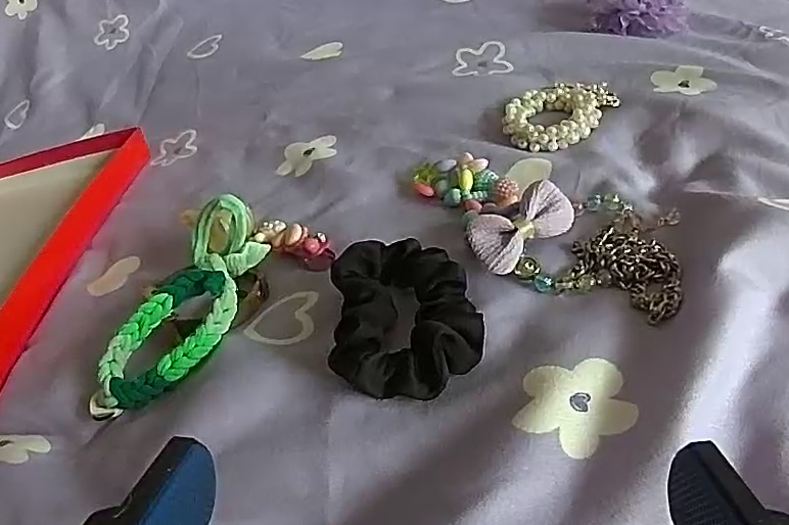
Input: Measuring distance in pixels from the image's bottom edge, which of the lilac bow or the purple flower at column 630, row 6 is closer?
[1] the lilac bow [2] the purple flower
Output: 1
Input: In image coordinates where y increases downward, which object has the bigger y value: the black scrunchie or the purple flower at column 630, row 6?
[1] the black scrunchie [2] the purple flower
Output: 1
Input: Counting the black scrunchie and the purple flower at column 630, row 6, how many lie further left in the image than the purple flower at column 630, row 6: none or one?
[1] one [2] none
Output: 1
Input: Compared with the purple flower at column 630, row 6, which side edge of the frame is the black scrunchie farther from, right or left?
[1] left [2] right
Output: 2
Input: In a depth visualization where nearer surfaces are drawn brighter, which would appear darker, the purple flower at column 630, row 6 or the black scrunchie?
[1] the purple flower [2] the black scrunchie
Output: 1
